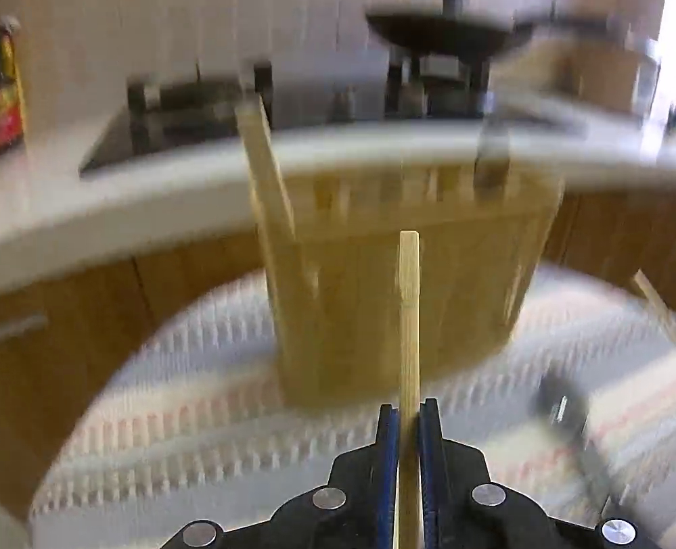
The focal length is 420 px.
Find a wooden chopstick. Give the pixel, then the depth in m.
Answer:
(409,312), 0.137 m

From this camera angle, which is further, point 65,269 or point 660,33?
point 660,33

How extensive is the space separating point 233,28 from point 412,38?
1.306ft

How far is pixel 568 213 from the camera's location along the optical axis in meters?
0.552

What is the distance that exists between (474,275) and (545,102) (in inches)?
32.56

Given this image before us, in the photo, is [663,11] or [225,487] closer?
[225,487]

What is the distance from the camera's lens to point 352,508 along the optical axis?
0.077 m

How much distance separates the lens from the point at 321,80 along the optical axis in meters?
0.791

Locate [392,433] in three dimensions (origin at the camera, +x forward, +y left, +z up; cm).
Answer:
(10.4, -1.4, -4.2)

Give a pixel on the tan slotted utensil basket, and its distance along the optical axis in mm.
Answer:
(445, 278), 236 mm

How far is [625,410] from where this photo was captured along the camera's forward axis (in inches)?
10.05

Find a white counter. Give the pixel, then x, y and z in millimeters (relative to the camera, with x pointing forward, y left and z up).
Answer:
(72, 203), at (304, 233, 65)

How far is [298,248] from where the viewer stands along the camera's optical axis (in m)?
0.196

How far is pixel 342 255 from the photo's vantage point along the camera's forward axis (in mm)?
205

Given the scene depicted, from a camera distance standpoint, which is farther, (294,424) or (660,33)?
(660,33)

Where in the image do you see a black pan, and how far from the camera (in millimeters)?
[445,35], 558 millimeters

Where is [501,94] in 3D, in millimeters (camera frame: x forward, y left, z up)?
(864, -366, 434)

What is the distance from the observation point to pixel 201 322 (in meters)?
0.346

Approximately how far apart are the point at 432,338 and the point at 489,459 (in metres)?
0.089

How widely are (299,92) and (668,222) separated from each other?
800 millimetres

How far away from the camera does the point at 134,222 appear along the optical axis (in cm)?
31.9
